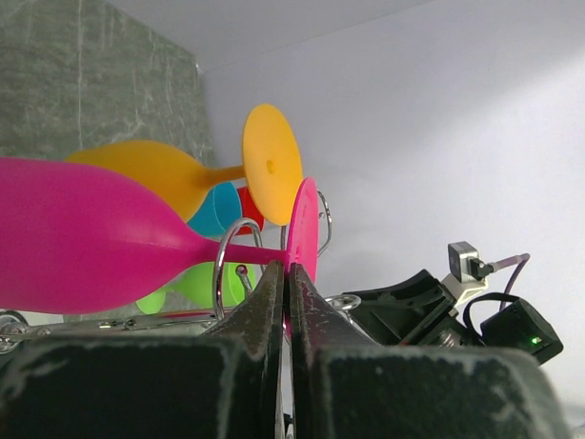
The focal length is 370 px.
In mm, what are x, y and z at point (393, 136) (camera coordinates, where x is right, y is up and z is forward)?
(219, 180, 810)

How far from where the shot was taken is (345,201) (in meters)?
0.852

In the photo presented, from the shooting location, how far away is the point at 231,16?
712 millimetres

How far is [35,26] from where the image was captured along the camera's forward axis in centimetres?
47.3

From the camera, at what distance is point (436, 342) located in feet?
1.462

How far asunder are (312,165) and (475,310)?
19.15 inches

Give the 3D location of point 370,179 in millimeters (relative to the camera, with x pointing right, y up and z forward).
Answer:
(173, 89, 833)

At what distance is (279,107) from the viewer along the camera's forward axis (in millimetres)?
869

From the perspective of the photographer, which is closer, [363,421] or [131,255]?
[363,421]

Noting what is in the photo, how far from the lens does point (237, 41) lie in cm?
80.8

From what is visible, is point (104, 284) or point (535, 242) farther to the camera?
point (535, 242)

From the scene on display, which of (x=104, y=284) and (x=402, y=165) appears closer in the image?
(x=104, y=284)

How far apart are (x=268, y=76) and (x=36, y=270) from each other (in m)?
0.822

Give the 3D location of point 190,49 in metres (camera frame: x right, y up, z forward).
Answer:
(-0.225, 0.375, 0.817)

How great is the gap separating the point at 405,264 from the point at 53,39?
2.458 ft

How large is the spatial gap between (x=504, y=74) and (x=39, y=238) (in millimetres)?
854

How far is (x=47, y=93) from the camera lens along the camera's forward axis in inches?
18.54

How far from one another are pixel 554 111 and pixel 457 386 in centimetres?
88.7

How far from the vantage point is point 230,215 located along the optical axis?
0.570m

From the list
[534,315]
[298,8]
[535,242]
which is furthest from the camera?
[535,242]

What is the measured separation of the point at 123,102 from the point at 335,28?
18.83 inches

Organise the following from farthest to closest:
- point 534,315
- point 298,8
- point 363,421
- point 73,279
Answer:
point 298,8, point 534,315, point 73,279, point 363,421

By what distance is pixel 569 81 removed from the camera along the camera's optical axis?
2.343 ft
